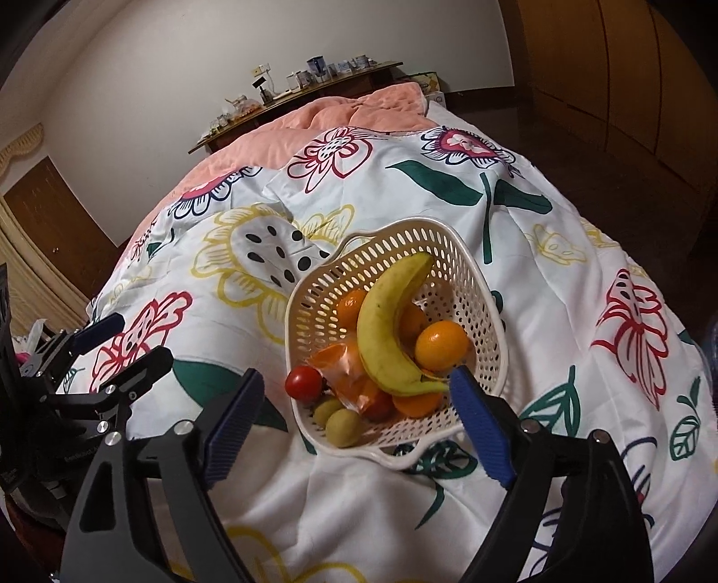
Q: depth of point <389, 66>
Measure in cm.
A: ~173.4 cm.
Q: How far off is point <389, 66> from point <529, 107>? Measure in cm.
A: ~143.8 cm.
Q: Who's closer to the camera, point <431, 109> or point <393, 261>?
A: Point <393, 261>.
